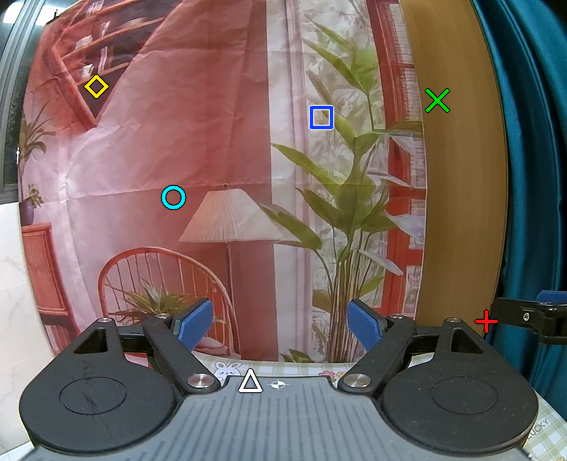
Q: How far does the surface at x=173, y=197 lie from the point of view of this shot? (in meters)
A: 0.579 meters
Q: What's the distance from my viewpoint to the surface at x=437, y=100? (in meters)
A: 0.562 meters
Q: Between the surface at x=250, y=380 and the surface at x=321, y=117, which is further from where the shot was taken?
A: the surface at x=321, y=117
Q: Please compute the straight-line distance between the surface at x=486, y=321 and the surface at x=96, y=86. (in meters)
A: 1.357 meters
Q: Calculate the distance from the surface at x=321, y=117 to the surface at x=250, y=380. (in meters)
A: 0.590 meters
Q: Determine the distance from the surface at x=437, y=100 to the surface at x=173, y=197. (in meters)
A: 0.739 meters
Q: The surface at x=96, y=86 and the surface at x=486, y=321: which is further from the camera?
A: the surface at x=486, y=321
